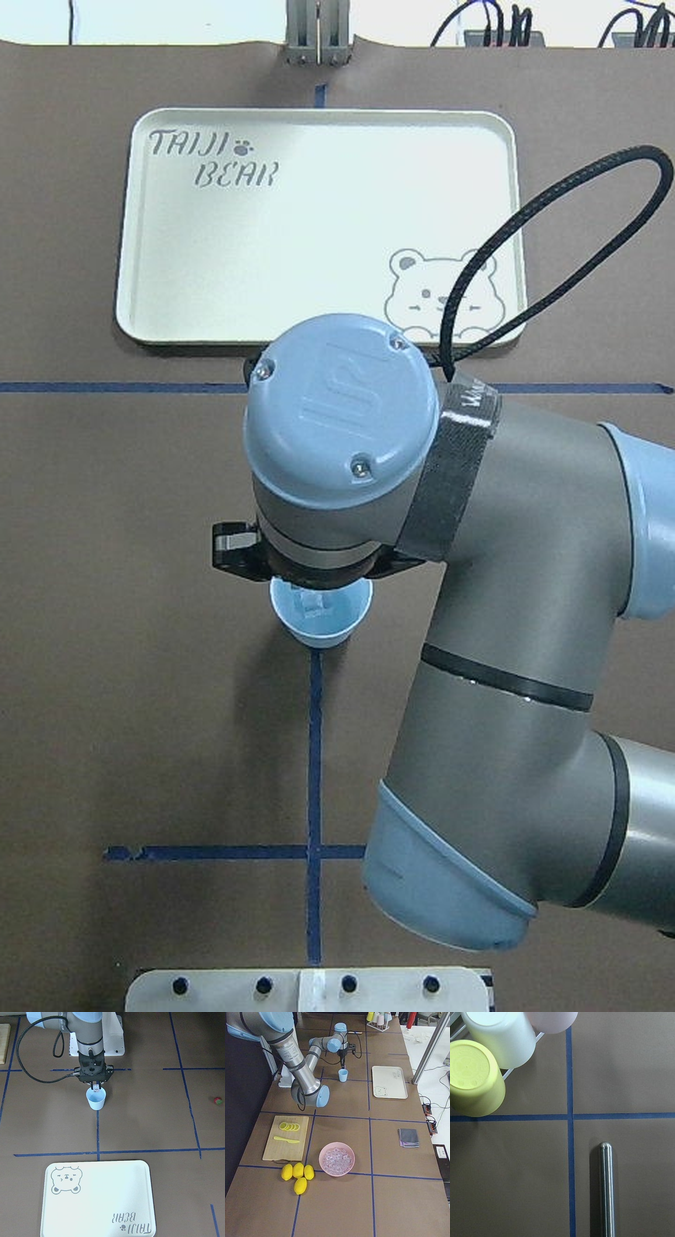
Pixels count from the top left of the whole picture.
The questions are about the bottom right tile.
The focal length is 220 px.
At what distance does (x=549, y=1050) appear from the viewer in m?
0.370

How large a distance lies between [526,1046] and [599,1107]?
0.549 feet

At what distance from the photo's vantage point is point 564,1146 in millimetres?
365

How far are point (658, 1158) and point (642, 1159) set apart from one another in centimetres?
2.8

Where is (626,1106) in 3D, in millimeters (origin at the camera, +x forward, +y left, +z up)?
(373, -109, 31)

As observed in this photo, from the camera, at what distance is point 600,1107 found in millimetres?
371

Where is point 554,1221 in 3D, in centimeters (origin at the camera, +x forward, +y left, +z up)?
(35.9, 1.4, -16.1)

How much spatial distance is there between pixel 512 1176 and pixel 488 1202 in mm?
56

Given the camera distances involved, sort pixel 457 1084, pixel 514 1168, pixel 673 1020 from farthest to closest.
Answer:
pixel 673 1020
pixel 514 1168
pixel 457 1084

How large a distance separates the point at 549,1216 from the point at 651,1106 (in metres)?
0.253

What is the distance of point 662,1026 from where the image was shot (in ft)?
1.252

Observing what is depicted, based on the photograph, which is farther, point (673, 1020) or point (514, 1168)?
point (673, 1020)

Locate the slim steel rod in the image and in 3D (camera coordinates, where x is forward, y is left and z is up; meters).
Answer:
(606, 1190), at (0.349, -0.070, -0.106)

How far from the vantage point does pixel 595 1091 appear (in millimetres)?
371

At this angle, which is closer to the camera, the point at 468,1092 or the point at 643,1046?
the point at 468,1092

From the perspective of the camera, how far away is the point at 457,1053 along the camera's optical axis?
0.206 metres

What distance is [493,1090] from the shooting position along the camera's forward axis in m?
0.229

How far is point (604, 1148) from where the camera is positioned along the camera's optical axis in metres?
0.352
